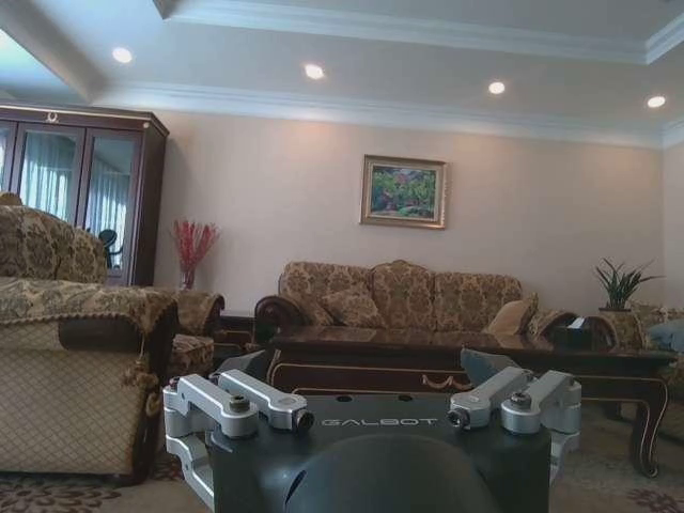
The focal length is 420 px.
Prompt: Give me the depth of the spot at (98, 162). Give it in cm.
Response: 332.8

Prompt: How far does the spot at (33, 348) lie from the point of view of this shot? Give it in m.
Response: 1.314

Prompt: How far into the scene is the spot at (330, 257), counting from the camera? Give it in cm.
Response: 377.7

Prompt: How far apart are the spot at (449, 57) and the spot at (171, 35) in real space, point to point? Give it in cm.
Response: 204.8

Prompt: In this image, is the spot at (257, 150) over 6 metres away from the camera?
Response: No

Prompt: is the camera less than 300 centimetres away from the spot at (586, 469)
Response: Yes

